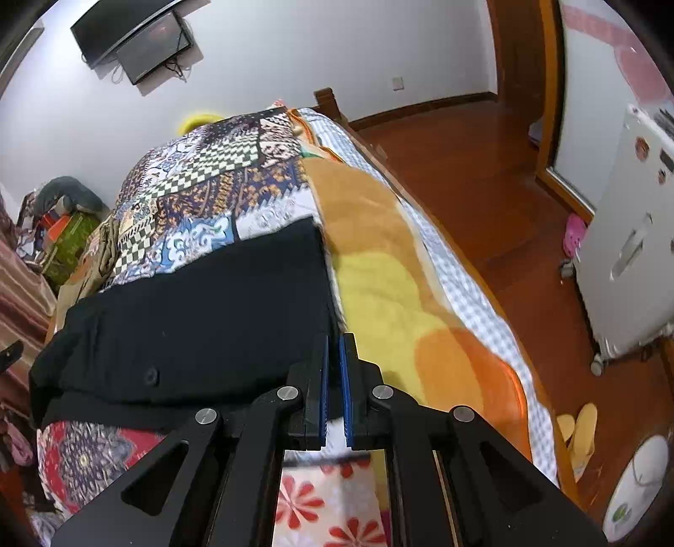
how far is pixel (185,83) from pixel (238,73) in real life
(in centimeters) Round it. 30cm
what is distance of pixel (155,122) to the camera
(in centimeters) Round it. 106cm
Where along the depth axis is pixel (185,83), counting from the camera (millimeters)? 958mm
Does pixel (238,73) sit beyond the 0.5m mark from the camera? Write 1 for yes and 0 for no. 1
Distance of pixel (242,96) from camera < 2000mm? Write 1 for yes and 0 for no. 1
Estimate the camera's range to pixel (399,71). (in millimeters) 1210mm
